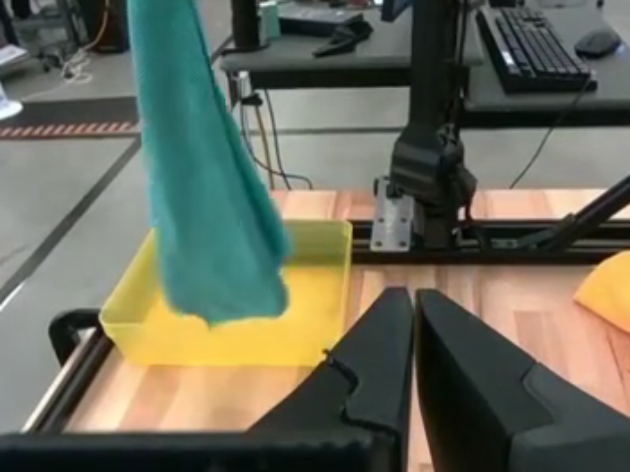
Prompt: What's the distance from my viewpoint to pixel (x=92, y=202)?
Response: Maybe 8.9 ft.

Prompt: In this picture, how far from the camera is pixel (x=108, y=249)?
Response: Roughly 7.8 ft from the viewpoint.

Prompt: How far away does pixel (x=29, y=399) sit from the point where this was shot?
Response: 5.9 ft or so.

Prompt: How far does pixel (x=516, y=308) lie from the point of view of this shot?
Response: Estimated at 2.1 ft.

